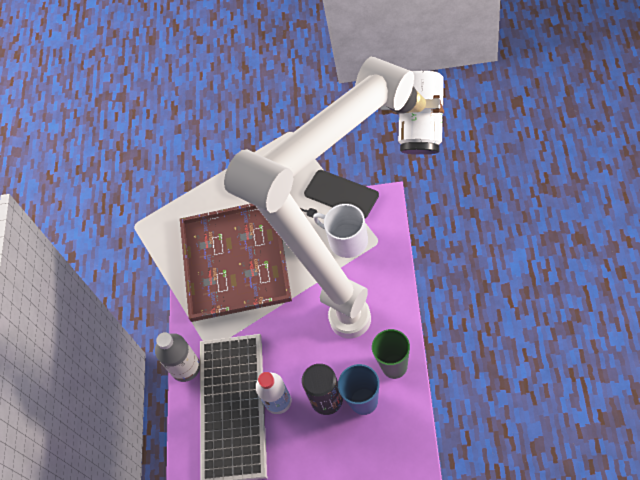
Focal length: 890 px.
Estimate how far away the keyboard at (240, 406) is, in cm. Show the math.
Actual size ≈ 12.9 cm
Edge pixels: (200, 408), (263, 406)
Size in pixels = √((263 - 200)² + (408 - 406)²) = 63 px
Distance from the camera = focal length × actual size / size in pixels = 890 × 12.9 / 63 = 182.2 cm
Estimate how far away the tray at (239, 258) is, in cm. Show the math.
Actual size ≈ 22.7 cm
Edge pixels: (184, 270), (283, 249)
Size in pixels = √((283 - 184)² + (270 - 249)²) = 101 px
Distance from the camera = focal length × actual size / size in pixels = 890 × 22.7 / 101 = 200.0 cm
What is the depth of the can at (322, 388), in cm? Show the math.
Actual size ≈ 6.2 cm
Edge pixels: (307, 396), (337, 381)
Size in pixels = √((337 - 307)² + (396 - 381)²) = 34 px
Distance from the camera = focal length × actual size / size in pixels = 890 × 6.2 / 34 = 162.3 cm
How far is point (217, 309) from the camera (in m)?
1.895
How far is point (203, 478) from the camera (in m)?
1.728
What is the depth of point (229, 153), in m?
3.130
